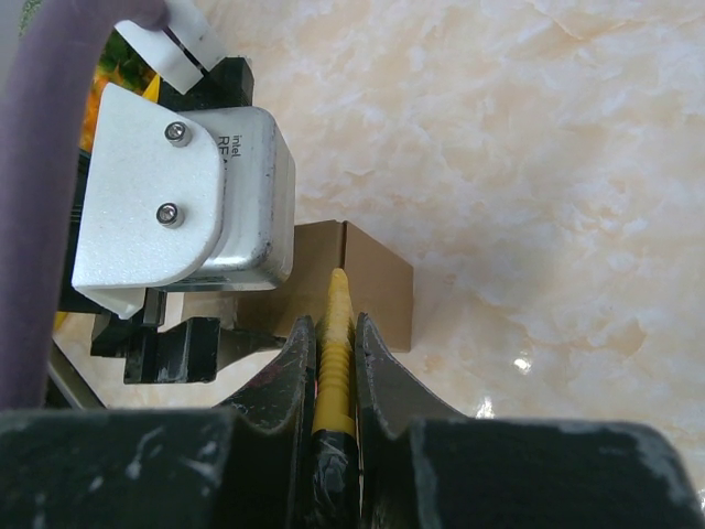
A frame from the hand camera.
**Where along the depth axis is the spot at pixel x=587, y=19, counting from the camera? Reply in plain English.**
I'd estimate 29.1 centimeters.

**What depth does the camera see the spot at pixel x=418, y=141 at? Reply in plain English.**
Roughly 33.1 centimeters from the viewpoint.

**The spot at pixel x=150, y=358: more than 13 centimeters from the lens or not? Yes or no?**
yes

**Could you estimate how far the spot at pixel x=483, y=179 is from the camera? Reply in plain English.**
29.9 centimeters or so.

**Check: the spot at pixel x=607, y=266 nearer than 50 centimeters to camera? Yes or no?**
yes

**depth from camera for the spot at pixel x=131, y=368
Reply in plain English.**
It's 18.8 centimeters away.

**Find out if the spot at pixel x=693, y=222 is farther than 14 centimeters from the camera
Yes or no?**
yes

